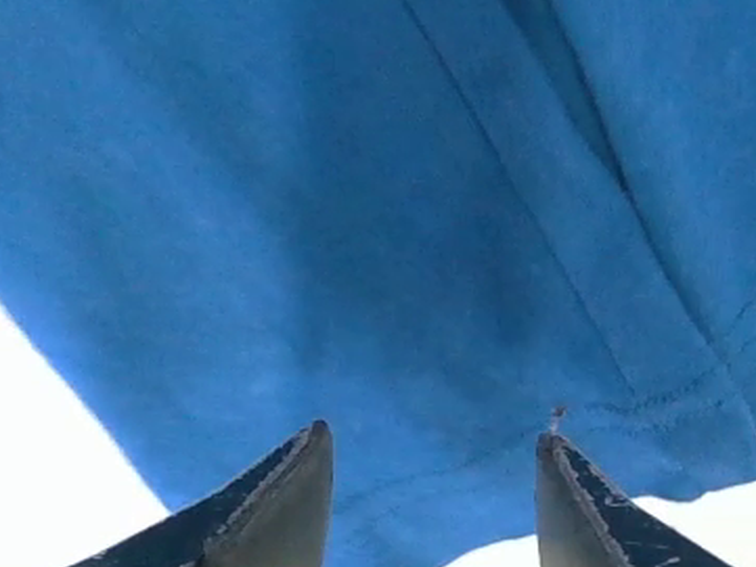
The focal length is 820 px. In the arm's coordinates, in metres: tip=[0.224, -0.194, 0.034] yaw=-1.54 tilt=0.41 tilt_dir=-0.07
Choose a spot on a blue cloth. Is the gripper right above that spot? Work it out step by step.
Blue cloth: pixel (421, 147)
Where the gripper would land: (431, 395)
Offset right in the image ~ -0.001 m
Offset up in the image ~ 0.050 m
Image right, in the arm's axes = (cos(yaw), sin(yaw)) = (cos(-1.54), sin(-1.54)) = (0.031, -1.000)
Image up, in the arm's axes = (-sin(yaw), cos(yaw)) = (1.000, 0.031)
Move = offset right * image right + offset up * image up = -0.001 * (0.031, -1.000) + 0.050 * (1.000, 0.031) = (0.050, 0.003) m
Goal = tip + move = (0.224, -0.194) + (0.050, 0.003) = (0.274, -0.191) m
Distance to move = sqrt(0.050**2 + 0.003**2) = 0.050 m
Lined up (within 0.02 m)? 0.050 >= 0.02, so no
